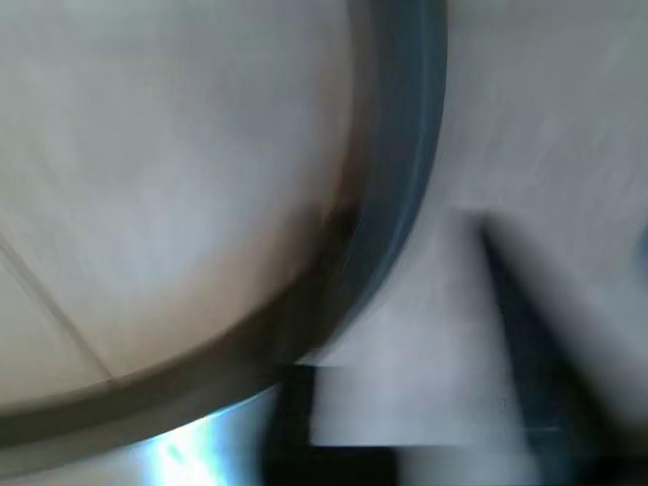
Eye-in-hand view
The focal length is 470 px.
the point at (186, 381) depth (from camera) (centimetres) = 16
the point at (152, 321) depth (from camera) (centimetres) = 15
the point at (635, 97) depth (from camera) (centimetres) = 12
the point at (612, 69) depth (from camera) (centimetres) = 11
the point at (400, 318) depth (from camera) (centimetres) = 16
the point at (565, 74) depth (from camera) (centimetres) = 11
